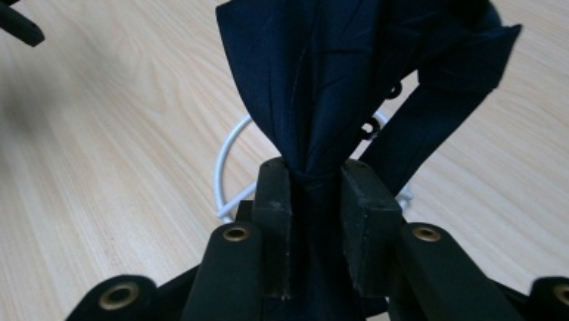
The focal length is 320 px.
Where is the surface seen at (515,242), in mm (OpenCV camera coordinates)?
(137, 48, 187)

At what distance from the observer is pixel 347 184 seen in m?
0.089

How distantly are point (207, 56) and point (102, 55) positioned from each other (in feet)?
0.378

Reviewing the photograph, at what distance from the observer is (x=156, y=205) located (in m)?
0.232

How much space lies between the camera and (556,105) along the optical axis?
0.735 feet

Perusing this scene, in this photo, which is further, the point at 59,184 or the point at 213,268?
the point at 59,184

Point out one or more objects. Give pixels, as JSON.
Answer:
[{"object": "bow tie", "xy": [319, 69]}]

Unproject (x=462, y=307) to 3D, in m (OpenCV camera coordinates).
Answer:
(0.028, 0.023, 0.050)

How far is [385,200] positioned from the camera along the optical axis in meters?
0.076

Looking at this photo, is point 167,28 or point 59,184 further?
point 167,28

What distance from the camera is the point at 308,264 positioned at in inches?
3.62

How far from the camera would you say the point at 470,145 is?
0.220m

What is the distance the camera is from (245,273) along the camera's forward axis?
0.193ft

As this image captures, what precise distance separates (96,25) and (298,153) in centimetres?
35.9

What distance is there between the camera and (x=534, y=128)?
0.718 ft

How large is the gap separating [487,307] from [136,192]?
0.780 feet

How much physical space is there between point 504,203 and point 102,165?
0.956 feet
